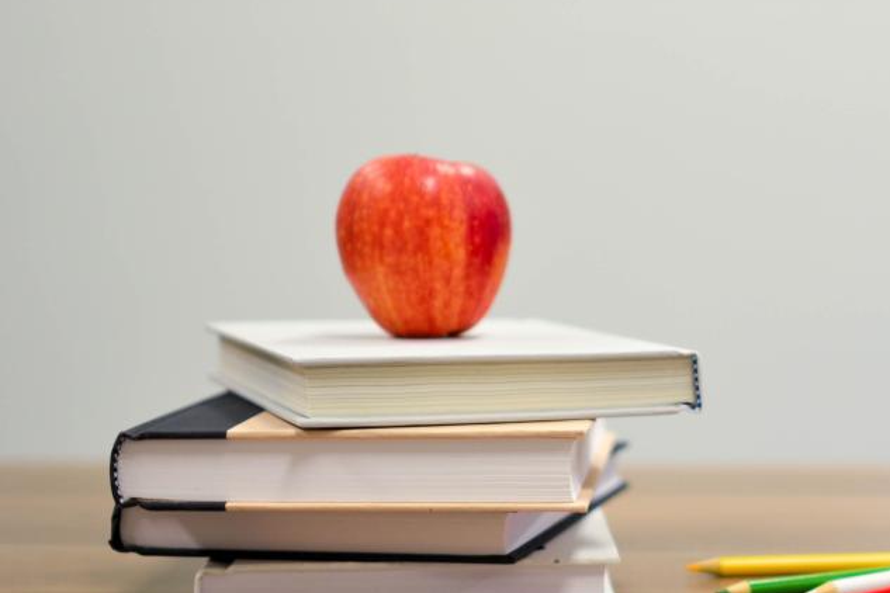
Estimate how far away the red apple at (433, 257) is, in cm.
142.6
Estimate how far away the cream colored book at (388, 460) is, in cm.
127.9
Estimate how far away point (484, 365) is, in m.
1.299
